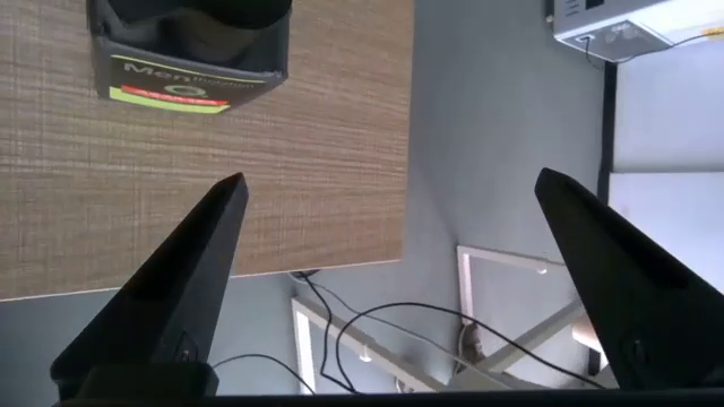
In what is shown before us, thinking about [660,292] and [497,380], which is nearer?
[660,292]

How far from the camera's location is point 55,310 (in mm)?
780

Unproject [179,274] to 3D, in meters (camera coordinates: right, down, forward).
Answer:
(-0.040, 0.016, 0.080)

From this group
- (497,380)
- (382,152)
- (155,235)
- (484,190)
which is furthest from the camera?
(484,190)

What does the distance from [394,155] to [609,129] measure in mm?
2264

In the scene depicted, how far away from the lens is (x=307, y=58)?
257mm

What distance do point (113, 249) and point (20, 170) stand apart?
5.5cm

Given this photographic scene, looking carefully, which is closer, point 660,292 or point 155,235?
point 660,292

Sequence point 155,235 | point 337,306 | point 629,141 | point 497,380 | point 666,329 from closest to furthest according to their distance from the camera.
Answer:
1. point 666,329
2. point 155,235
3. point 497,380
4. point 337,306
5. point 629,141

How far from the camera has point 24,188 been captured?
0.17 meters

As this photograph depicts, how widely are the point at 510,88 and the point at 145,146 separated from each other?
5.423 ft

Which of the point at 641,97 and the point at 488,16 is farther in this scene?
the point at 641,97

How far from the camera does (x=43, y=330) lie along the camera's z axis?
77.3 centimetres

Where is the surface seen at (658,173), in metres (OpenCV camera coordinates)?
(1.545, -0.142, 1.907)

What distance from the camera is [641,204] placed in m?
1.98

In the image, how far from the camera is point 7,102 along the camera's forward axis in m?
0.17

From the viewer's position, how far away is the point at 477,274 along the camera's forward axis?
5.048 feet

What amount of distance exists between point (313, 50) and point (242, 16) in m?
0.16

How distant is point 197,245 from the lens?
0.291ft

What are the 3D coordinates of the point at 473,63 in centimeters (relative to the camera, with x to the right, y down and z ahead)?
(43.9, -54.4, 145.7)

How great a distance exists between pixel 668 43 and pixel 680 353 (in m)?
2.35

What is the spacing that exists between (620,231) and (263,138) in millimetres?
207

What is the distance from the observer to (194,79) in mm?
144
